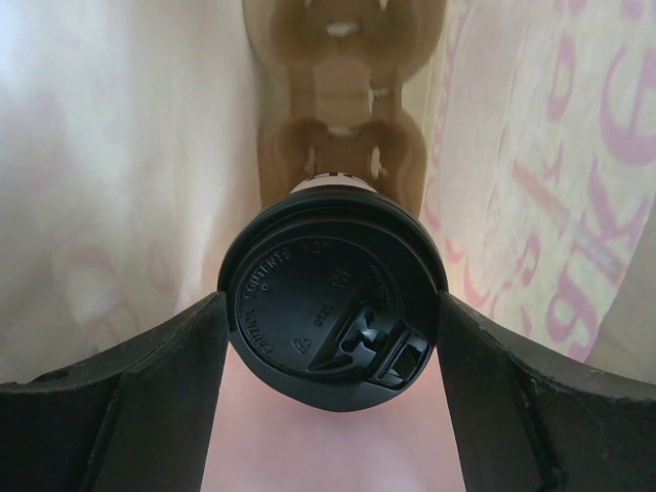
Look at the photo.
how about the brown cardboard cup carrier at x=343, y=133, is it farther than 40cm from the camera
=> Nope
how about the point at x=505, y=416, is it farther than 4cm from the camera
=> Yep
how about the point at x=352, y=15, is it farther than 9cm from the camera
=> Yep
how about the takeout coffee at x=333, y=297, is it farther than 10cm from the camera
=> Yep
how about the point at x=390, y=280, is it farther than 6cm from the camera
=> Yep
